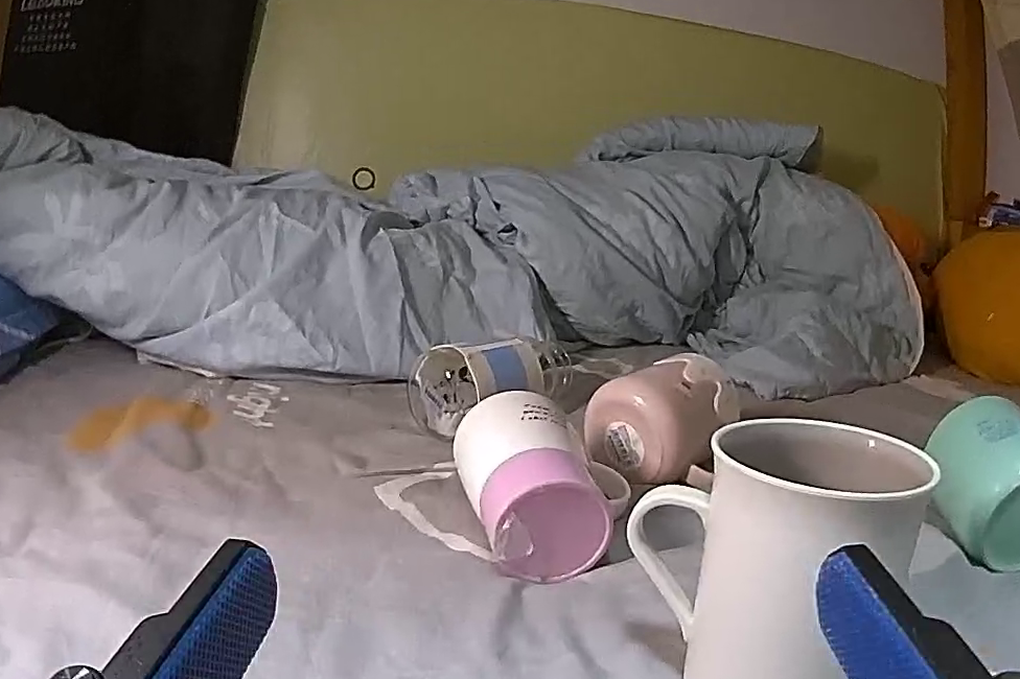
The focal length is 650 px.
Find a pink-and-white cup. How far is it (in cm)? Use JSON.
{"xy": [547, 509], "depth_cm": 30.6}
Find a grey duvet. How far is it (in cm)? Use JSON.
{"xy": [698, 235], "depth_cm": 81.8}
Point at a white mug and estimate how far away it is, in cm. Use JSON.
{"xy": [803, 490], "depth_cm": 17.3}
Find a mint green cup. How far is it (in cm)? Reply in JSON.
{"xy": [1005, 490], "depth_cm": 28.4}
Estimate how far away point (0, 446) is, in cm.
34.1
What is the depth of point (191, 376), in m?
0.559
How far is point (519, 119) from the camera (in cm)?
103.5
